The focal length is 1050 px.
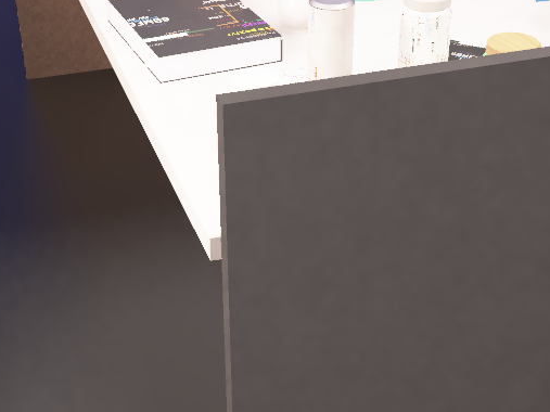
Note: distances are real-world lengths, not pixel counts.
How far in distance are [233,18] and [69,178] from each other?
1177mm

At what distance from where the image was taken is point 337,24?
118.5 cm

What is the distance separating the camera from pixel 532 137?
0.95 metres

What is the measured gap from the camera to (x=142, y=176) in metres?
2.50

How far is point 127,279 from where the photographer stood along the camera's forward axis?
7.001 feet

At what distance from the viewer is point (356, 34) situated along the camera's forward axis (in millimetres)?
1457

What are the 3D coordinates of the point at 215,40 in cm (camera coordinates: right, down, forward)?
(-7.6, -21.1, 134.6)

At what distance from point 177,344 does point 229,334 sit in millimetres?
1017

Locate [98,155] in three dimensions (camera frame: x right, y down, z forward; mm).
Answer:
(-436, -124, 2586)

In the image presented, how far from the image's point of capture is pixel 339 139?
2.909 ft

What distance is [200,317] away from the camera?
2025mm

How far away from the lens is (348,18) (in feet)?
3.90

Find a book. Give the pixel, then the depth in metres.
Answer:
[191,29], 1.378 metres
